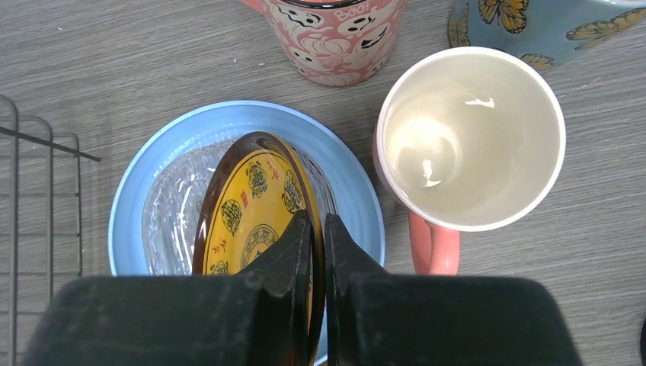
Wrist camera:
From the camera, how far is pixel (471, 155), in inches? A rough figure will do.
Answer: about 9 in
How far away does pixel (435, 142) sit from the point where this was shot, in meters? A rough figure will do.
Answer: about 0.24 m
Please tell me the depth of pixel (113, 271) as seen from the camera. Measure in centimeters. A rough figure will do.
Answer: about 24 cm
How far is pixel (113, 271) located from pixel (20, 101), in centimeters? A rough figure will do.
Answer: about 17 cm
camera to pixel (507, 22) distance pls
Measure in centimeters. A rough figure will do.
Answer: about 17 cm
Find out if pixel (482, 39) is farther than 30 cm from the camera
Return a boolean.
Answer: false
